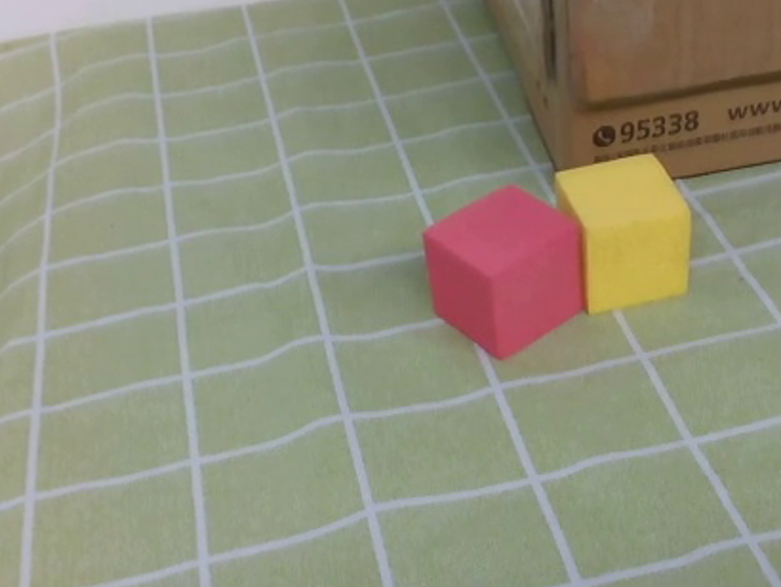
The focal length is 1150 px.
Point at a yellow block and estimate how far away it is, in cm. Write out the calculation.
Position in the image: (623, 231)
Edge pixels: (614, 161), (647, 302)
Size in pixels = √((647 - 614)² + (302 - 161)²) = 145 px
Physical size ≈ 5.2 cm
Distance from the camera = focal length × physical size / size in pixels = 1150 × 5.2 / 145 = 41.2 cm
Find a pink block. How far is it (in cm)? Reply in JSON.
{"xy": [503, 267], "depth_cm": 37.3}
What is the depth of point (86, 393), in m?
0.40
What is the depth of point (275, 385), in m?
0.39
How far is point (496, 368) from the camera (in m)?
0.39
